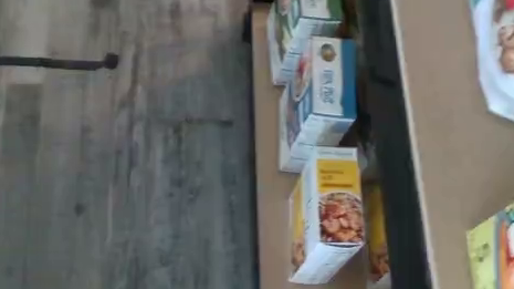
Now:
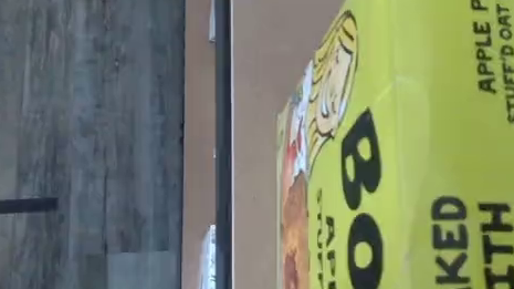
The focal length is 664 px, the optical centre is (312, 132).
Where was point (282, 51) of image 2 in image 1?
[459, 180]
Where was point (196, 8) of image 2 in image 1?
[265, 142]
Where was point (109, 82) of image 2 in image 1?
[185, 214]
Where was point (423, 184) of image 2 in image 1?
out of view
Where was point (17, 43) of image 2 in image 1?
[101, 181]
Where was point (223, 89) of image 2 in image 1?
[404, 213]
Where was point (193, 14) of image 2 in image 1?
[264, 148]
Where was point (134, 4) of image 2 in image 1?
[206, 141]
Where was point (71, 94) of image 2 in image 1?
[150, 227]
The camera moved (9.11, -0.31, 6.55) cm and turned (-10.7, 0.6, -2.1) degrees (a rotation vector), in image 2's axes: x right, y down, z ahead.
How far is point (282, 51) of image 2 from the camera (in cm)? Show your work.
In image 1: (459, 180)
Lens distortion: small
Without the rotation = (459, 180) rotated by (10.7, -0.6, 2.1) degrees = (453, 61)
Parallax in x = 453 - 282 = 171 px
Pixels from centre = 453 - 312 = 141 px
Depth = (focal length * move right - pixels from centre * move ahead) / parallax = (664 * 9.11 - 141 * 6.55) / 171 = (6049.04 - 923.55) / 171 = 5125.49 / 171 = 30.0 cm
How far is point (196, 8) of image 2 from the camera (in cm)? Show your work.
In image 1: (265, 142)
Lens distortion: small
Without the rotation = (265, 142) rotated by (10.7, -0.6, 2.1) degrees = (259, 15)
Parallax in x = 259 - 196 = 63 px
Pixels from centre = 259 - 312 = -53 px
Depth = (focal length * move right - pixels from centre * move ahead) / parallax = (664 * 9.11 - (-53) * 6.55) / 63 = (6049.04 - (-347.15)) / 63 = 6396.19 / 63 = 101.5 cm
